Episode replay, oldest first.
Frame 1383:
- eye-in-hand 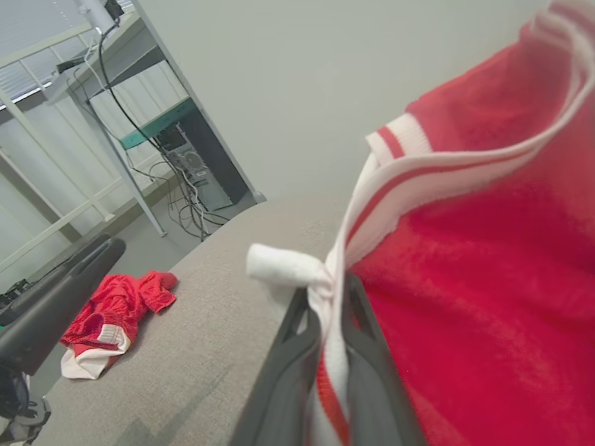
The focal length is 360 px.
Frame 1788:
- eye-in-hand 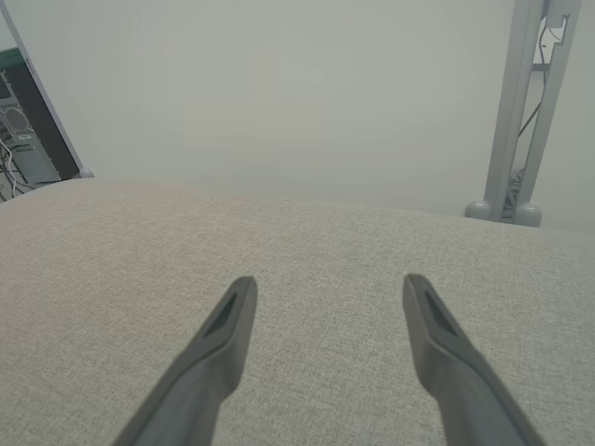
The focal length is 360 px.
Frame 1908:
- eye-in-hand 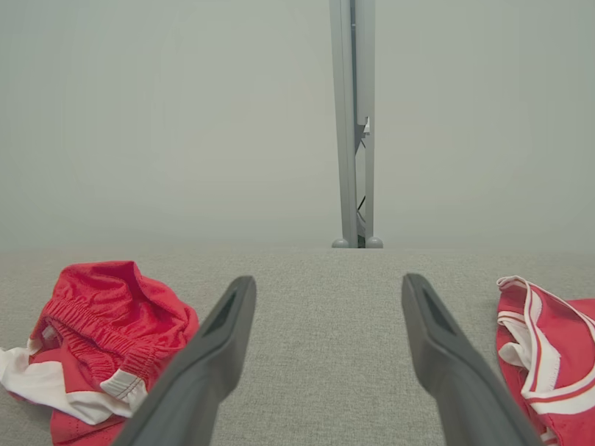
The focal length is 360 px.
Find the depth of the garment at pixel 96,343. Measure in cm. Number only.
28.0

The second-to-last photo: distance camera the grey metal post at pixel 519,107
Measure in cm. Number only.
50.0

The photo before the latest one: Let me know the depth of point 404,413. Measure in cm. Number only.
16.6

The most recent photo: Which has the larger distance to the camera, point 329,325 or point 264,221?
point 264,221

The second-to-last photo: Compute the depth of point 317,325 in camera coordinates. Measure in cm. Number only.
22.5

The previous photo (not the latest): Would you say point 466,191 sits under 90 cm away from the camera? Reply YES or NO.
YES

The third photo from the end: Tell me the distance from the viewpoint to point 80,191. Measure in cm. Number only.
264.3

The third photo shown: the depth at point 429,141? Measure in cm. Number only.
69.9

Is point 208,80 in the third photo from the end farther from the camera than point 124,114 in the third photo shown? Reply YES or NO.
YES

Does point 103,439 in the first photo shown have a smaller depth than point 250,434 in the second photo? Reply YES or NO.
NO

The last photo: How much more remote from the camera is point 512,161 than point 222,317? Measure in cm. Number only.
58.6

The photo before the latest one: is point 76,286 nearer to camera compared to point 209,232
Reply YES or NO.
YES

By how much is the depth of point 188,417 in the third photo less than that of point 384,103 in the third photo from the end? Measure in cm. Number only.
62.3

